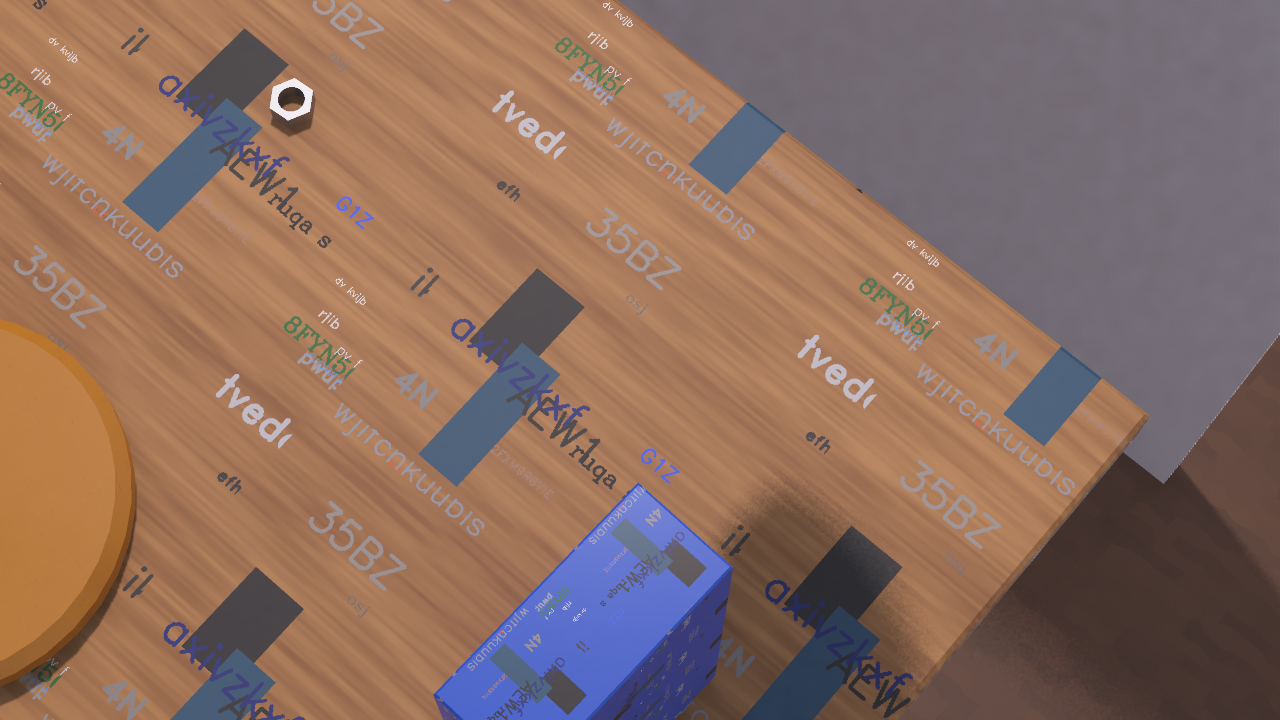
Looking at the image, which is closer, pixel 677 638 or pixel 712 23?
pixel 677 638

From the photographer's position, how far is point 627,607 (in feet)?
2.369

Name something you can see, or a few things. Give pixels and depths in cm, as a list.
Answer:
- nut (287, 92): 95.6 cm

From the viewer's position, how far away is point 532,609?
722mm

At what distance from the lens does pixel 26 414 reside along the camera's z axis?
2.946ft

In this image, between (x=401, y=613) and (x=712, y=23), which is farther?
(x=712, y=23)

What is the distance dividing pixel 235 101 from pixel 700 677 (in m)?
0.303

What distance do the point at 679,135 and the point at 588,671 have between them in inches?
11.91

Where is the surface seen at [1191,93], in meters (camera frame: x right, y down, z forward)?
(0.309, -0.150, 1.345)

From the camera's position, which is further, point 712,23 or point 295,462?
point 712,23

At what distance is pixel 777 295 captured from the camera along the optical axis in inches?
36.74

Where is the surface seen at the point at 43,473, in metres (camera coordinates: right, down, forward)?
(-0.221, 0.042, 0.891)

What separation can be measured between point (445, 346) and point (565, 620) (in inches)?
8.97

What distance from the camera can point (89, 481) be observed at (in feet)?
2.919

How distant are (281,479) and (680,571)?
9.30 inches

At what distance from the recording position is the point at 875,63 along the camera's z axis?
160.7 centimetres

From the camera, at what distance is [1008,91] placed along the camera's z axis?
4.925 feet

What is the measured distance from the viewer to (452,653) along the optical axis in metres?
0.887
